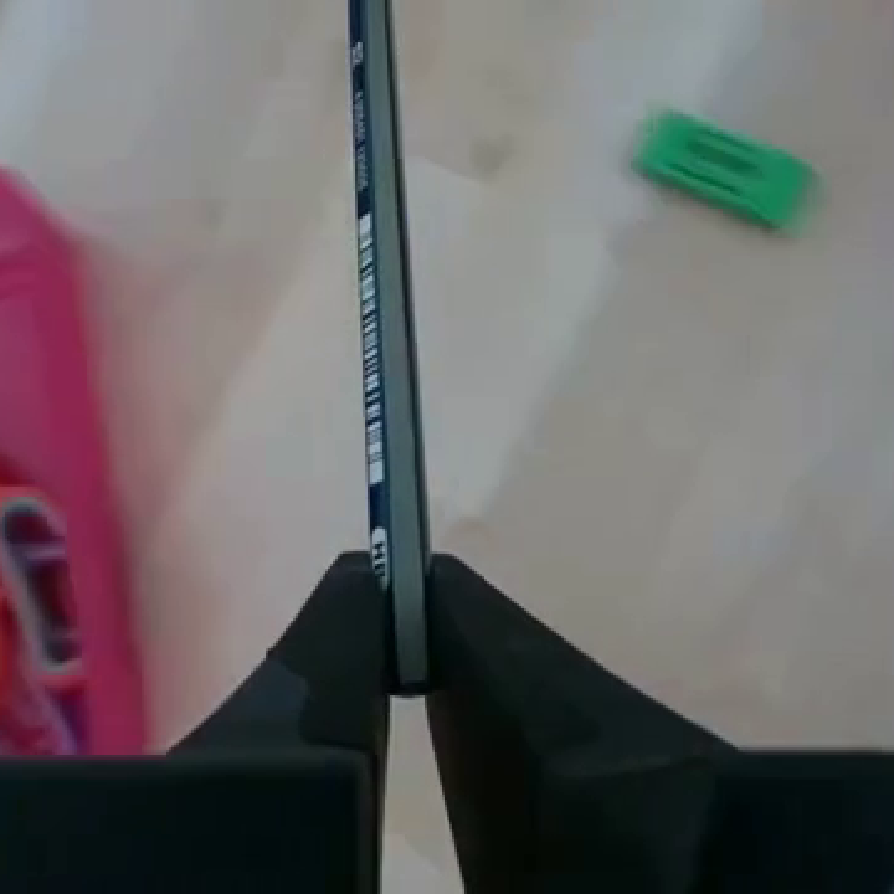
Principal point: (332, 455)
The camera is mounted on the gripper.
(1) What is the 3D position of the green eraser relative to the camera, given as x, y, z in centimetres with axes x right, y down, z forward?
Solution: (11.0, -8.7, 23.6)
